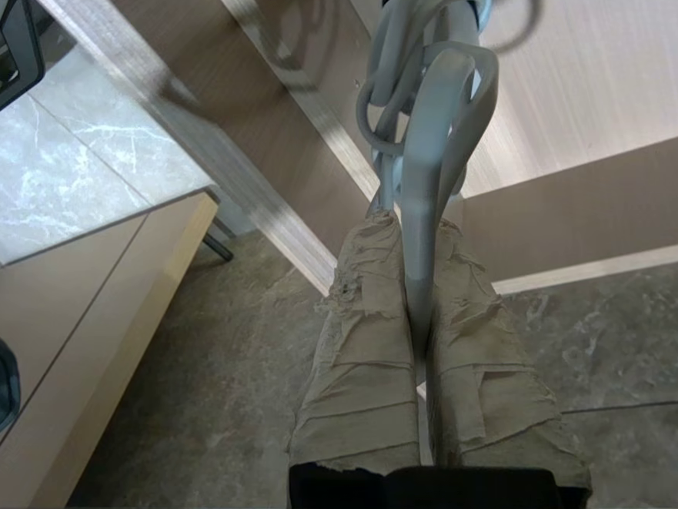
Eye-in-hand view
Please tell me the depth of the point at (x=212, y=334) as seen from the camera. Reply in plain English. The point at (x=212, y=334) has a depth from the camera of 33.5 inches.
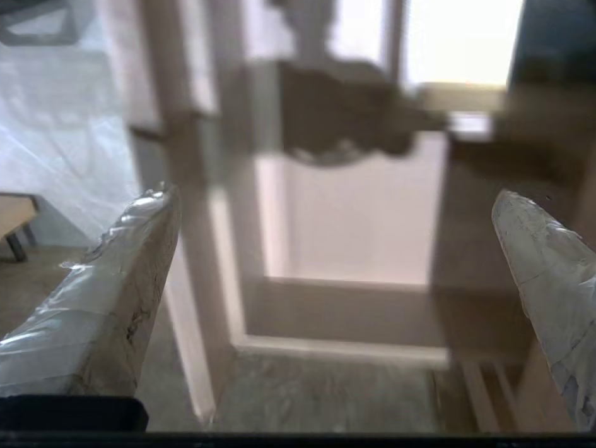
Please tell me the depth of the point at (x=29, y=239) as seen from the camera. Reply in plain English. The point at (x=29, y=239) has a depth from the camera of 36.6 inches.
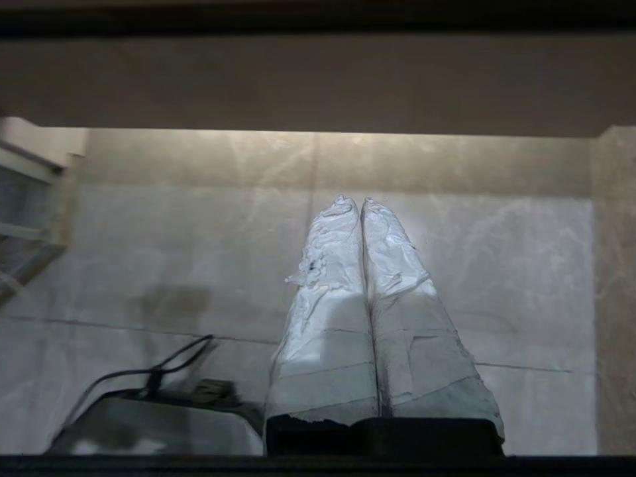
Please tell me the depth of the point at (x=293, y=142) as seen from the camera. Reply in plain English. The point at (x=293, y=142) has a depth from the camera of 38.4 inches.
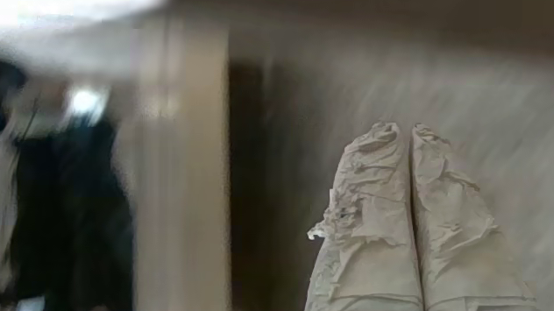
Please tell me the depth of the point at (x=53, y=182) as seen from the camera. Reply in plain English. The point at (x=53, y=182) has a depth from the camera of 50.8 inches.
